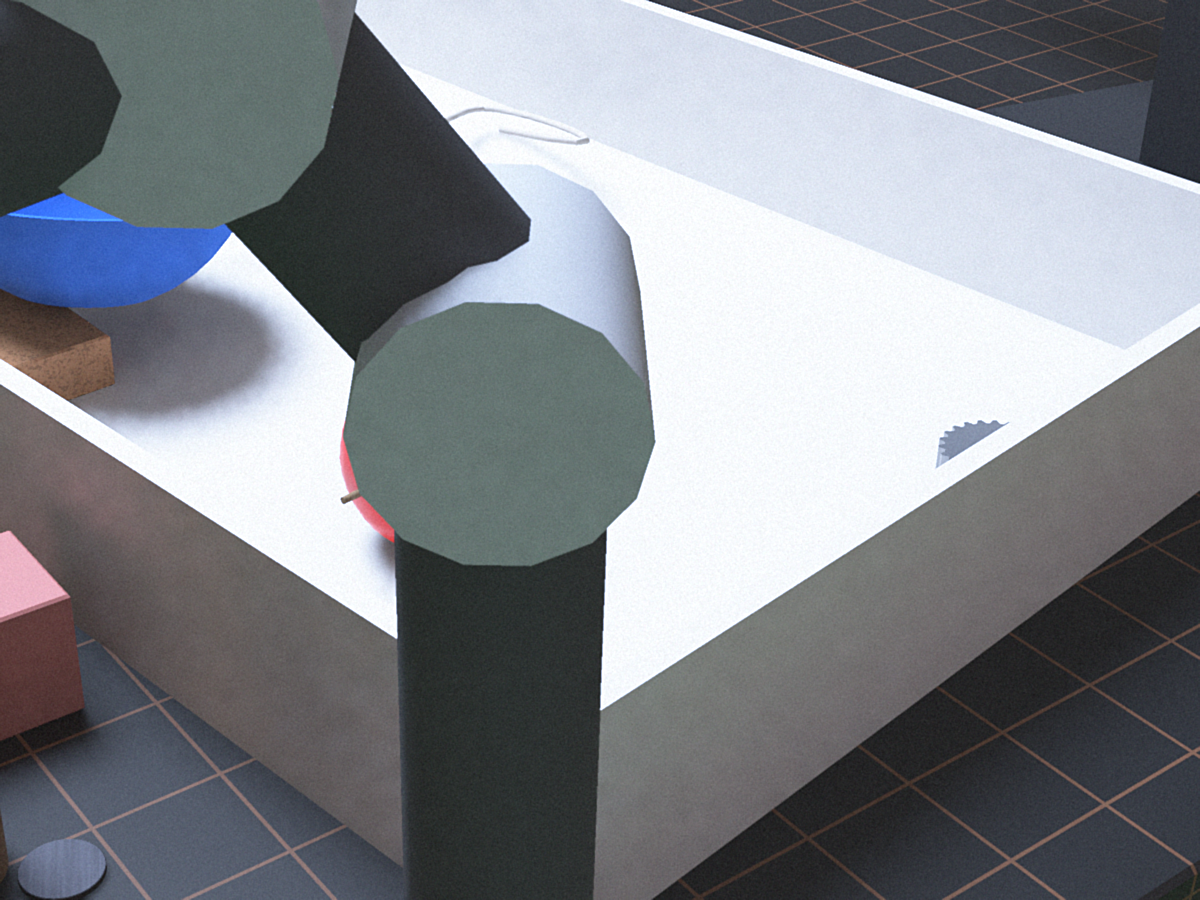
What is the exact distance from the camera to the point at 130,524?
0.563 m

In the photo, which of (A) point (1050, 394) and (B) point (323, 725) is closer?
(B) point (323, 725)

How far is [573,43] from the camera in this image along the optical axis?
933 mm

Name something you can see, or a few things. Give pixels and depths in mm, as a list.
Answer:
- coin (62, 870): 519 mm

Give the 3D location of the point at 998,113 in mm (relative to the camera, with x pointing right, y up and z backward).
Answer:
(194, 164, -974)

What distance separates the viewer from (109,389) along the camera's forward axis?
0.731 m

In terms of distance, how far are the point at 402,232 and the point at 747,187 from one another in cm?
57.4

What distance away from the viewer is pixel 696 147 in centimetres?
90.3

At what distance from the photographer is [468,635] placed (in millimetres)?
373

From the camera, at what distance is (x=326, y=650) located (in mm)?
513

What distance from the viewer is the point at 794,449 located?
0.710m

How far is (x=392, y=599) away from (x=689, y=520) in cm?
10.7

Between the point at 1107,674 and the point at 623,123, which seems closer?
the point at 1107,674

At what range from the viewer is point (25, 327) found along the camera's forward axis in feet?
2.383

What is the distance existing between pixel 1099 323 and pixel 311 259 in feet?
1.691

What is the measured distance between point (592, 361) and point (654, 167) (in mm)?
601

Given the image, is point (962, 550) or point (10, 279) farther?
point (10, 279)

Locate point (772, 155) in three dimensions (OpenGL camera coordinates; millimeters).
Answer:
(75, 129, -873)
